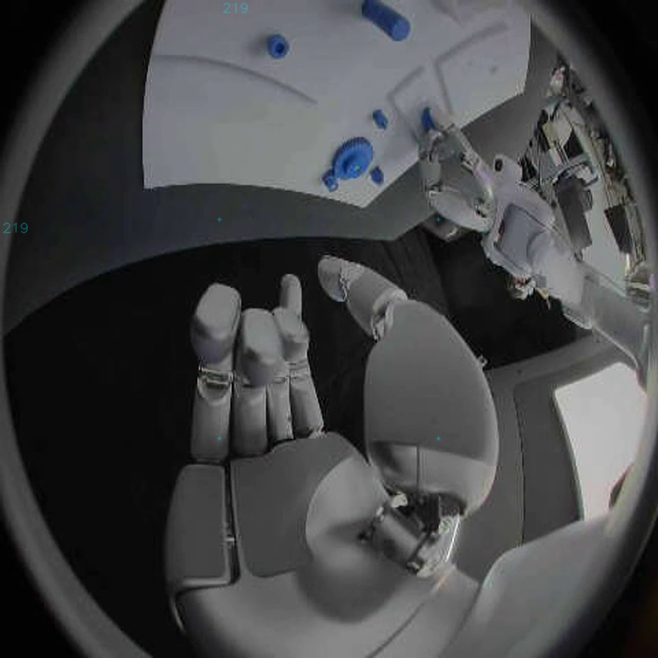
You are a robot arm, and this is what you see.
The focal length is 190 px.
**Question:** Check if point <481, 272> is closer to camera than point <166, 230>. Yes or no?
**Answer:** no

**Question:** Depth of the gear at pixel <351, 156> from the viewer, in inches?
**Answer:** approximately 8.0 inches

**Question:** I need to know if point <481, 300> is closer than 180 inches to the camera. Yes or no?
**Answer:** yes

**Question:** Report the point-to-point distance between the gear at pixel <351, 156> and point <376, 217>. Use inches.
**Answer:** approximately 11.9 inches

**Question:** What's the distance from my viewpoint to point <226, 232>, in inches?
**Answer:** approximately 10.1 inches

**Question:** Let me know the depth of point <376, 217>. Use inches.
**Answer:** approximately 18.8 inches

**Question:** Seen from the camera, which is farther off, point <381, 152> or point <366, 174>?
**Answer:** point <366, 174>

